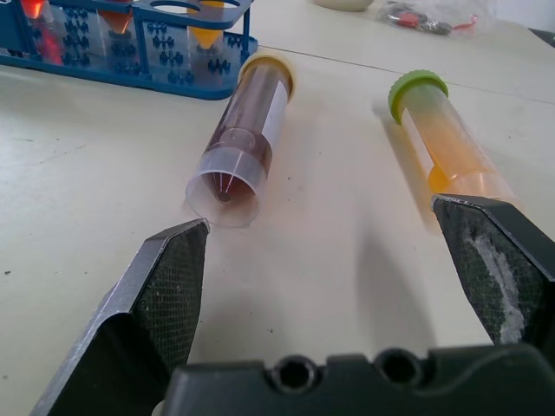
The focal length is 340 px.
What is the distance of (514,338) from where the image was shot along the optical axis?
66 millimetres

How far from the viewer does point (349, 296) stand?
12.1 cm

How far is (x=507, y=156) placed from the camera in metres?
0.225

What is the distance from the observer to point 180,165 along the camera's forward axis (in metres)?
0.161

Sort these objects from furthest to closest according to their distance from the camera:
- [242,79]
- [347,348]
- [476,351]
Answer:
[242,79]
[347,348]
[476,351]

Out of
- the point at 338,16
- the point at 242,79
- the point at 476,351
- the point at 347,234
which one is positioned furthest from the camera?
the point at 338,16

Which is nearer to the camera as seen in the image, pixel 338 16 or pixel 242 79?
pixel 242 79

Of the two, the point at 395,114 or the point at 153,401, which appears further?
the point at 395,114

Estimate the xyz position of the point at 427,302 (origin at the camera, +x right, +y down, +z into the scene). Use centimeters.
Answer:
(5.6, 3.4, 12.2)

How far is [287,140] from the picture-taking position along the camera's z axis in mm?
190

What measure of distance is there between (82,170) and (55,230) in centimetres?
3.6

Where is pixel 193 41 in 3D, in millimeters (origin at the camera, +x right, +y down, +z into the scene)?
(-53, -112, 229)

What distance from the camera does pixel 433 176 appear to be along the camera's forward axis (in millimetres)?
163

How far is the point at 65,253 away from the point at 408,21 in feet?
1.578

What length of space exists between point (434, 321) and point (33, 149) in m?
0.180

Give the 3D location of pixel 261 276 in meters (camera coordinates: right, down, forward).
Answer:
(-0.004, 0.024, 0.120)

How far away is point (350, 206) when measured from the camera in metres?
0.156

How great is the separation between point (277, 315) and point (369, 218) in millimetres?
65

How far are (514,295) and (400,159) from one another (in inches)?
5.44

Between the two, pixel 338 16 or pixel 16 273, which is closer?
pixel 16 273

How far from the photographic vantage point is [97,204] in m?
0.136

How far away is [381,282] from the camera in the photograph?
0.127 meters

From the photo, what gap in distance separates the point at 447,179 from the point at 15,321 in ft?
0.556
